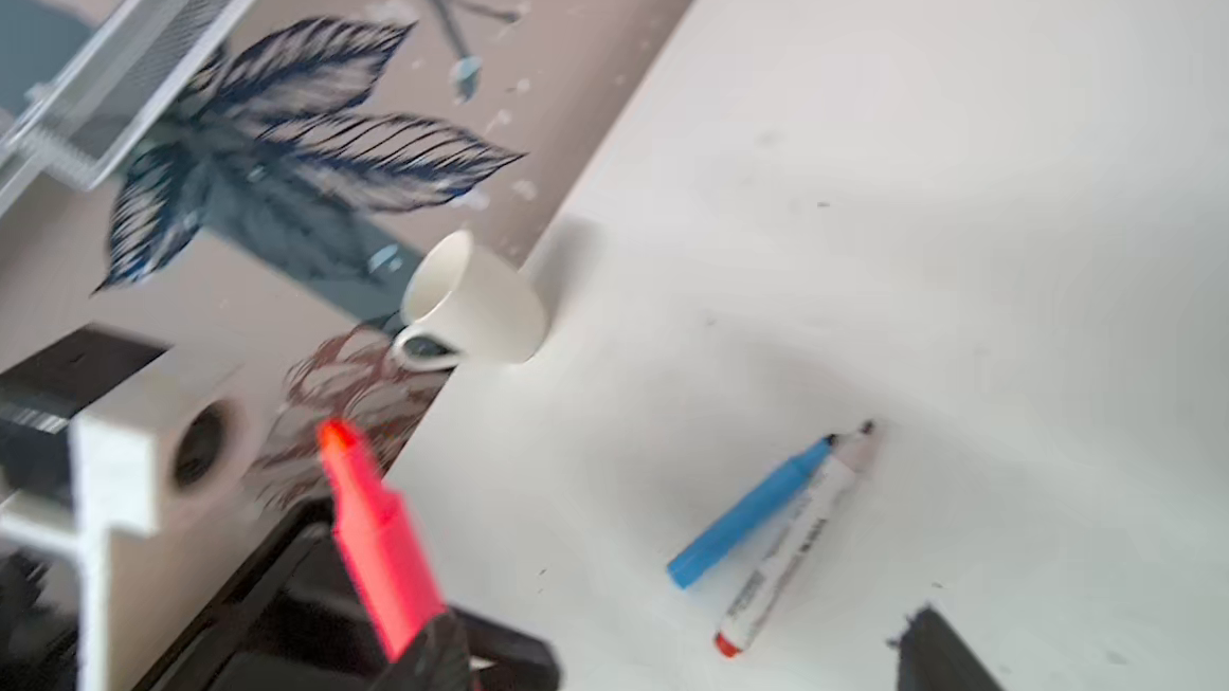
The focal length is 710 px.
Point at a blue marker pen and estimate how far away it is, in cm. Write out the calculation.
Pixel: (752, 515)
Endpoints: (673, 582), (836, 438)
Apparent size = √((836 − 673)² + (582 − 438)²) = 217 px
Real size ≈ 11.7 cm
Distance = focal length × real size ÷ apparent size = 710 × 11.7 ÷ 217 = 38.3 cm
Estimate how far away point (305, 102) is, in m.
0.644
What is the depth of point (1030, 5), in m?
0.466
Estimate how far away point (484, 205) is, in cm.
75.9
